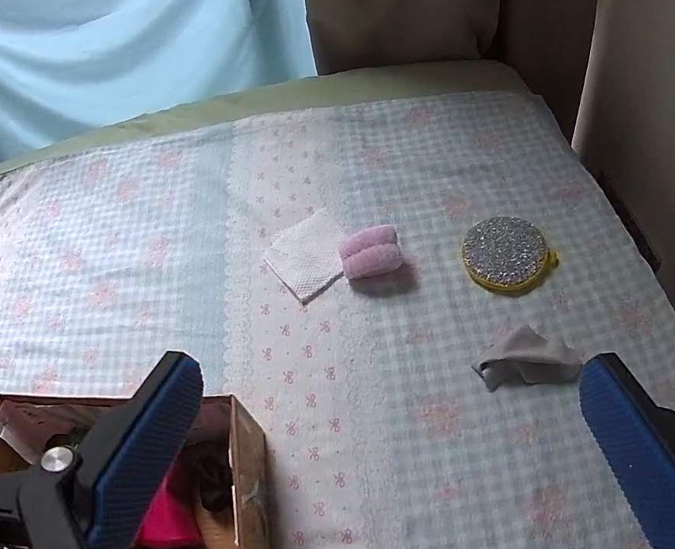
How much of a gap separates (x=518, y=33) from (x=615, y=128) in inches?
10.73

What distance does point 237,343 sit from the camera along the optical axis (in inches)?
22.48

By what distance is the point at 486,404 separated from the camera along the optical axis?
47.0 centimetres

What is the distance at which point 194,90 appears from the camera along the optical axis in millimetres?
1118

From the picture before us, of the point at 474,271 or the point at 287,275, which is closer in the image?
the point at 474,271

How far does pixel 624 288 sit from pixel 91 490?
23.04 inches

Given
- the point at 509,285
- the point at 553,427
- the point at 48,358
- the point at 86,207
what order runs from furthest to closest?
the point at 86,207
the point at 48,358
the point at 509,285
the point at 553,427

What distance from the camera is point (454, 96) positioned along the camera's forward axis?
30.30 inches

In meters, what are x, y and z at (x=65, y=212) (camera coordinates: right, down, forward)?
(-0.505, -0.100, 0.767)

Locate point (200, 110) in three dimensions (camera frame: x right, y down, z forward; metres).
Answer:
(-0.278, -0.316, 0.872)

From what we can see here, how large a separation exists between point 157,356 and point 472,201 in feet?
1.542

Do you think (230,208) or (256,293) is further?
(230,208)

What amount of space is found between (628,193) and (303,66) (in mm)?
810

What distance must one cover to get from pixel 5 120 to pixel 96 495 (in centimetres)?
144.7

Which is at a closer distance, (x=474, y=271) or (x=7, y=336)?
(x=474, y=271)

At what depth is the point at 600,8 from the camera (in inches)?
27.53

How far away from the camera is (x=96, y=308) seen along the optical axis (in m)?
0.632

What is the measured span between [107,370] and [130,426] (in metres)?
0.558

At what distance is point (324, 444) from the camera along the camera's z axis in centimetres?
48.0

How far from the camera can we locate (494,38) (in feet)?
2.748

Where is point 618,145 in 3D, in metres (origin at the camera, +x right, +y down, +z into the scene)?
(0.544, -0.242, 0.779)

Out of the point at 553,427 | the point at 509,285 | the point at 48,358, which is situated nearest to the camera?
the point at 553,427

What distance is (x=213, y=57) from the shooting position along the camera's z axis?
1052mm
